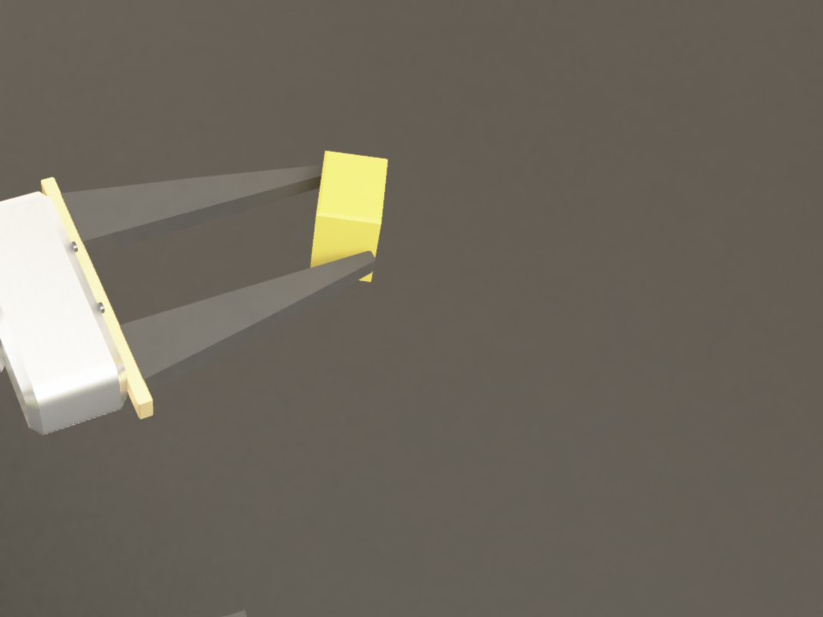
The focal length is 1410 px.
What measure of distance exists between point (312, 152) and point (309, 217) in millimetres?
157

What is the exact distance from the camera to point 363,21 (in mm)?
2618

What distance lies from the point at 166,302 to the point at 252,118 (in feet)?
1.471

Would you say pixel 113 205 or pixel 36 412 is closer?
pixel 36 412

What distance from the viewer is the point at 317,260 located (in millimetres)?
640

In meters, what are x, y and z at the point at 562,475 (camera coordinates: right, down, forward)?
(0.207, 0.228, 1.920)

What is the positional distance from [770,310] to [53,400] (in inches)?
68.36

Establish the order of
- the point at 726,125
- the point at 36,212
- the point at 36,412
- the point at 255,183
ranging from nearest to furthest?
the point at 36,412, the point at 36,212, the point at 255,183, the point at 726,125

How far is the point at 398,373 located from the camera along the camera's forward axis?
203.4 centimetres

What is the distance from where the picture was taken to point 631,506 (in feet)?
6.196

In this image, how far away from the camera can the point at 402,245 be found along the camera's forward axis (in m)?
2.215

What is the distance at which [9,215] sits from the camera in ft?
1.962

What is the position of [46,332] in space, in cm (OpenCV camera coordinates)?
(-14.7, 0.9, 56.7)

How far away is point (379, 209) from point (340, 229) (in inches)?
0.75

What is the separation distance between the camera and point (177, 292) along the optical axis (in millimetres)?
2127

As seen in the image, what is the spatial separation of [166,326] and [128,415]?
1.412 m

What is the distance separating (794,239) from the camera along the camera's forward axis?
225.9cm

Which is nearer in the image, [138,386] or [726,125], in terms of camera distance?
[138,386]

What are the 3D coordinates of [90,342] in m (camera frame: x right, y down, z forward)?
(-0.129, 0.014, 0.566)

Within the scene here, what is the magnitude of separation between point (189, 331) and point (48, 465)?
4.539 ft

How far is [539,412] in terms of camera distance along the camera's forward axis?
1.994 metres

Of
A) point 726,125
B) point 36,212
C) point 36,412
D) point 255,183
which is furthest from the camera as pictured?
point 726,125

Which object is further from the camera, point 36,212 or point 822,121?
point 822,121
